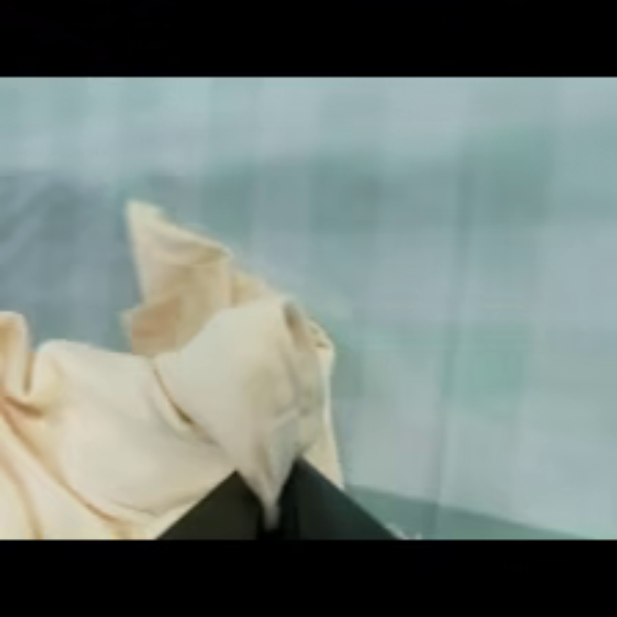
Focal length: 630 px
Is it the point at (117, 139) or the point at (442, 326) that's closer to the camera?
the point at (442, 326)
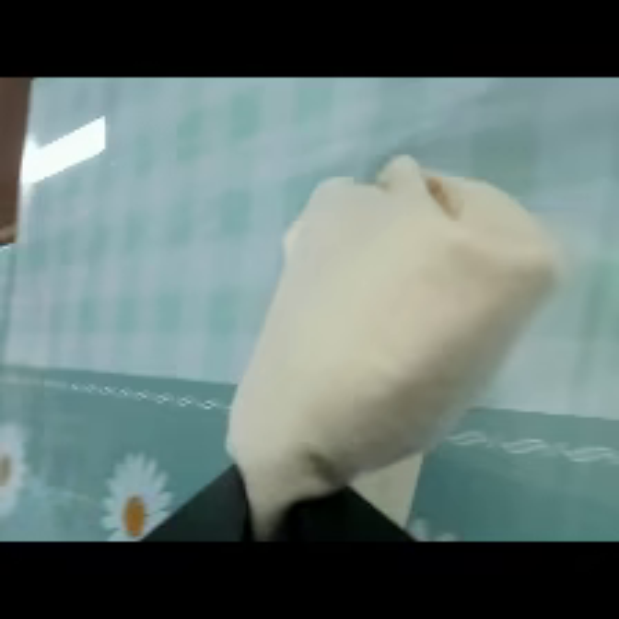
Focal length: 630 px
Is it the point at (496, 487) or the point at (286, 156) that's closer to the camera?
the point at (496, 487)
